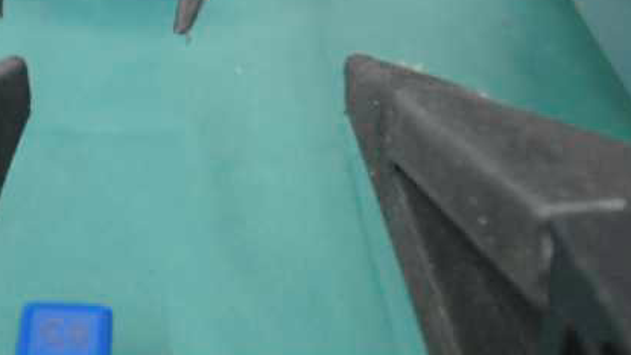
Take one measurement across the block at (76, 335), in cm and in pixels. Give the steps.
Actual size ≈ 3.9 cm
Endpoints: (19, 335), (111, 335)
Size in the image = 111 - 19 = 92 px
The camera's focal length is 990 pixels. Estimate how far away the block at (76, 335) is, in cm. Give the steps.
Depth = focal length * actual size / size in the image = 990 * 3.9 / 92 = 42.0 cm
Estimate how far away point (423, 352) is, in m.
0.49
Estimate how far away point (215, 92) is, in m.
0.64
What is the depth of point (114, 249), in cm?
51.7
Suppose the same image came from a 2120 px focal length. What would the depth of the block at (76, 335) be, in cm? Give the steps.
Depth = focal length * actual size / size in the image = 2120 * 3.9 / 92 = 89.9 cm
